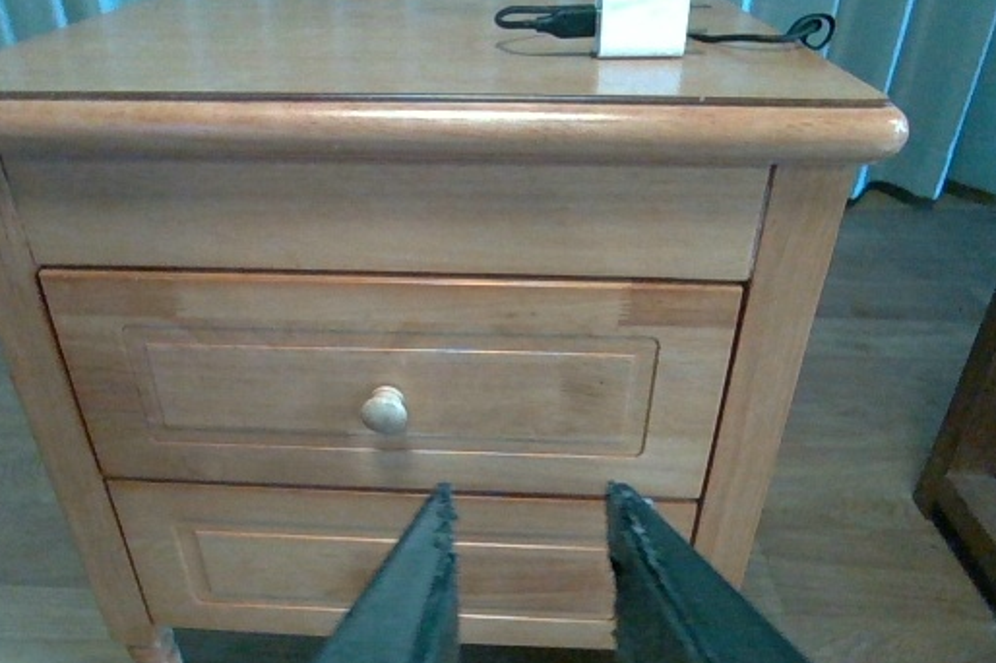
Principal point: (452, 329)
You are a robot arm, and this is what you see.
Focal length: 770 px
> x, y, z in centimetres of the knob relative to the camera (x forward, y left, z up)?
[41.6, 3.7, -4.4]
